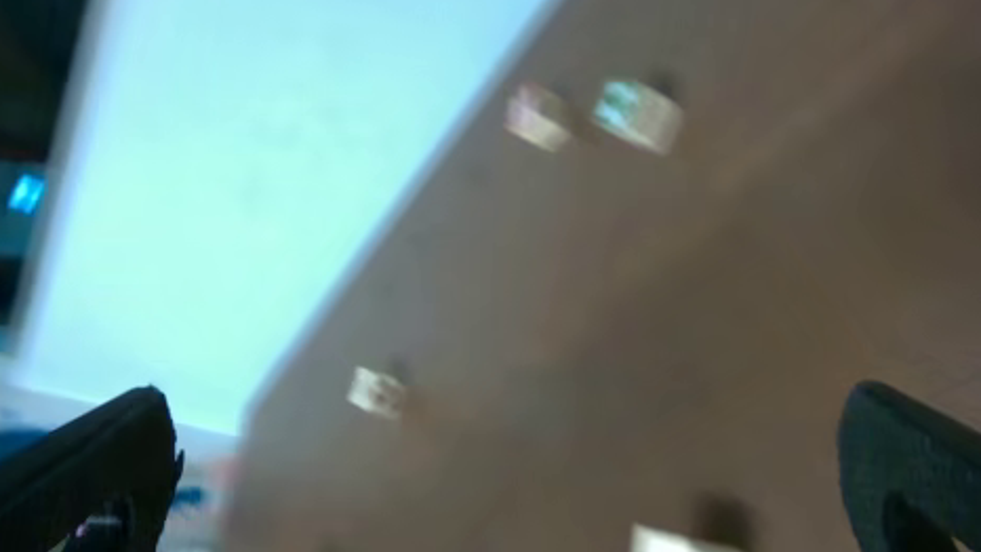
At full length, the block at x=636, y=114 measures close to 5.1 centimetres.
